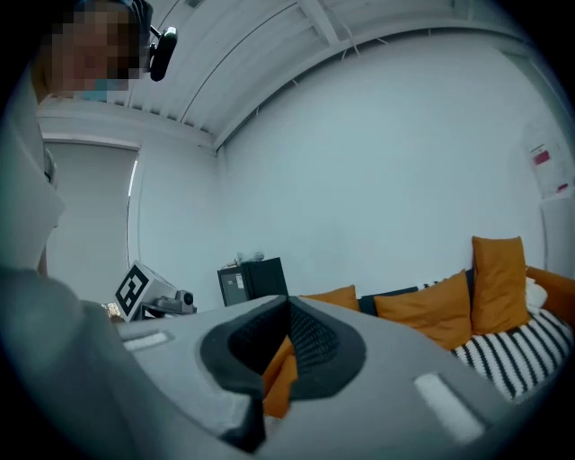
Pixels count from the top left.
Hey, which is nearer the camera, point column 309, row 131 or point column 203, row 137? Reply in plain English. Going with point column 309, row 131.
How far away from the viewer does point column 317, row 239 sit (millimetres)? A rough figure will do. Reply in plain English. Around 1002 millimeters.
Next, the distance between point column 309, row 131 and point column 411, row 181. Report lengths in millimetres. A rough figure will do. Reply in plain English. Around 899 millimeters.
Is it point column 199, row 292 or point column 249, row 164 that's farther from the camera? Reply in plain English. Point column 249, row 164, it's more distant.
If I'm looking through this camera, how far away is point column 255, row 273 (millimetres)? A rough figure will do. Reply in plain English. 930 millimeters or so.
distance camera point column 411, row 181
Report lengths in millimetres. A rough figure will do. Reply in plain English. I'd estimate 654 millimeters.
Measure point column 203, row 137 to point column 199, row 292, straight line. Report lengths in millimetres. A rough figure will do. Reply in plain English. Roughly 1993 millimeters.
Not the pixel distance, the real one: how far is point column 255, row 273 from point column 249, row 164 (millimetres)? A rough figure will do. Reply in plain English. Roughly 1197 millimeters.
